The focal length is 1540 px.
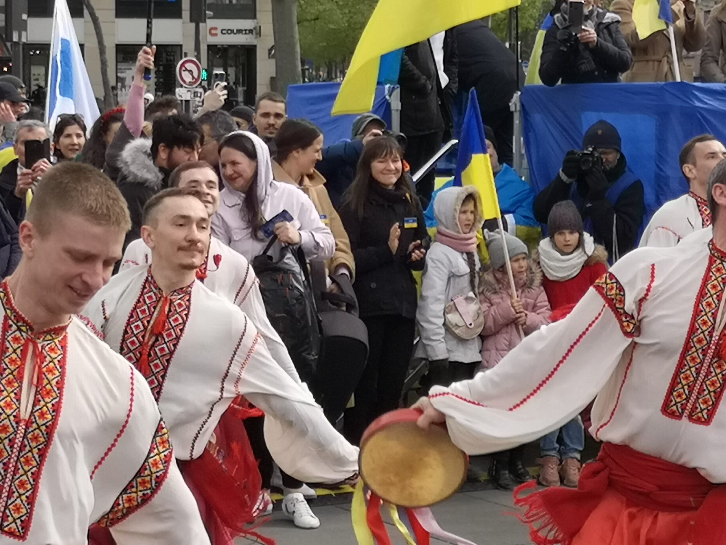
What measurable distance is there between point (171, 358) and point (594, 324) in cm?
146

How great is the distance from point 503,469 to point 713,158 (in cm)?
255

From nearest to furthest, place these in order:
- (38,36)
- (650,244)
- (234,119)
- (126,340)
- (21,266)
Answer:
1. (21,266)
2. (126,340)
3. (650,244)
4. (234,119)
5. (38,36)

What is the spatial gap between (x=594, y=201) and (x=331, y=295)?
2020 millimetres

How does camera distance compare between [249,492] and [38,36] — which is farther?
[38,36]

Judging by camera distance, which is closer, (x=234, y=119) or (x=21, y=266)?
(x=21, y=266)

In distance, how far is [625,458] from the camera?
15.8ft

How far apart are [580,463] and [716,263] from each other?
470 centimetres

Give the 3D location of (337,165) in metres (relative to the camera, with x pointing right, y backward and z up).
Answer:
(-0.16, -9.54, 0.66)

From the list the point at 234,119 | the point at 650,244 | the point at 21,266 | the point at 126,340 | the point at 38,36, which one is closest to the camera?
the point at 21,266

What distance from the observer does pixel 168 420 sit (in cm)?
523

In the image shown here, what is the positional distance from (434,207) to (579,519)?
14.5 ft

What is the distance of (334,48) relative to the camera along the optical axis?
6408 cm

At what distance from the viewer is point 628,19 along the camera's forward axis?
1071 centimetres

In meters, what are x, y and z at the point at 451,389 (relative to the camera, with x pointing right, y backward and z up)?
(0.28, -4.94, -0.37)

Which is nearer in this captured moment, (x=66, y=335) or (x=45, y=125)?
(x=66, y=335)

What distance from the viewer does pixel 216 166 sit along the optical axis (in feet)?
26.4

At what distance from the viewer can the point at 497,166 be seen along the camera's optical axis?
10.4 metres

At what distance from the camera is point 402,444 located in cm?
494

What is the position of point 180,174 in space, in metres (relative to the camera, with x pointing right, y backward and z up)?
(-0.73, -6.14, 0.39)

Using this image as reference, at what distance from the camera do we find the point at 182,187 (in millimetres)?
6038

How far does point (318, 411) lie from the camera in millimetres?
5410

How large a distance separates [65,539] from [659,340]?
6.62 ft
